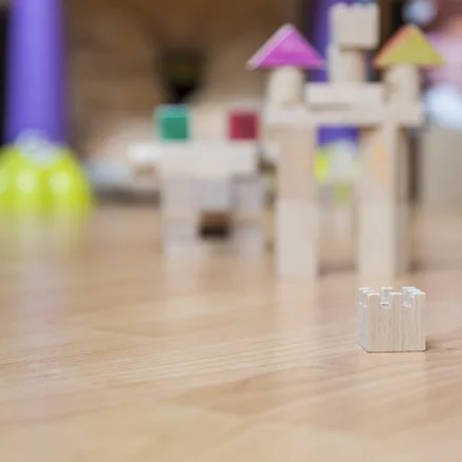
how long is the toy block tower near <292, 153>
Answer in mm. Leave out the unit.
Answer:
187
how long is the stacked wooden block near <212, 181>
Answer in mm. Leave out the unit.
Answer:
135
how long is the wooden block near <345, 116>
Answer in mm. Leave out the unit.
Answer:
120
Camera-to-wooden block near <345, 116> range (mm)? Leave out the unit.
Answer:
1110
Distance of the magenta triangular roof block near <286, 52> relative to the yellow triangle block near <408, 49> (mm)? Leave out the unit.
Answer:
92
